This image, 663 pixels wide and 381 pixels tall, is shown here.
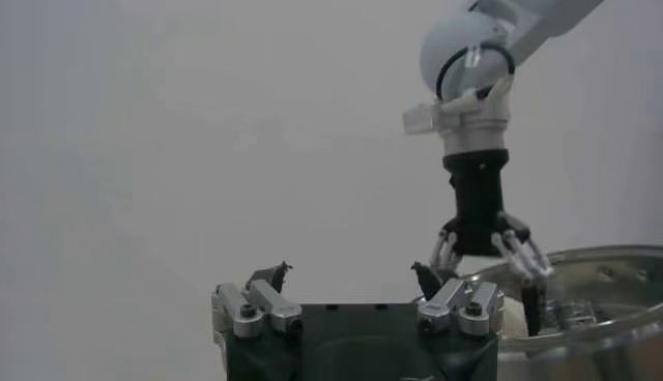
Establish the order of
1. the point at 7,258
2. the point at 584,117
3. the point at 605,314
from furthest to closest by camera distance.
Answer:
1. the point at 584,117
2. the point at 7,258
3. the point at 605,314

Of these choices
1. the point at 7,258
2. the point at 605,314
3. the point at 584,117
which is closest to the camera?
the point at 605,314

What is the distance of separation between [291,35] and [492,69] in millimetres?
451

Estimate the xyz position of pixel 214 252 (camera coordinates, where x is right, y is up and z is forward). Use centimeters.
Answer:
(-21.6, -11.0, 62.3)

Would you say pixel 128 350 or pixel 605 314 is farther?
pixel 128 350

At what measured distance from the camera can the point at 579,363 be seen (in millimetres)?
250

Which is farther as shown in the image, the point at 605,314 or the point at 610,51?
the point at 610,51

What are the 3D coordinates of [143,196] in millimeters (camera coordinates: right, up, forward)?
(-344, -8, 614)

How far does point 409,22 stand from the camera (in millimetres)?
697

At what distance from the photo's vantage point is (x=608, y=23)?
732 millimetres

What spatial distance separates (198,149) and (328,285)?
0.350 m

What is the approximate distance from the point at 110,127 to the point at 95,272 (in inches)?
10.25

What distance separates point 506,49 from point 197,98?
1.716 ft

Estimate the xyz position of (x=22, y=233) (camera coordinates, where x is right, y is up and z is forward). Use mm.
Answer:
(-540, -72, 586)

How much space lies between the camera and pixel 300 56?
666mm

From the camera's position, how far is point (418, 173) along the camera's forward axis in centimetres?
66.8

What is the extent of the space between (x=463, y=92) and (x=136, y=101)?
0.571 m

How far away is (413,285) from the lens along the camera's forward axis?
0.649 meters

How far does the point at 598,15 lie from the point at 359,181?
64.0 centimetres

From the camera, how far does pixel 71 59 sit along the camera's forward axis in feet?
1.998

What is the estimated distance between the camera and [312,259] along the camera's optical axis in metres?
0.637

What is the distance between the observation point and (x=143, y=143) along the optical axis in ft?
2.031
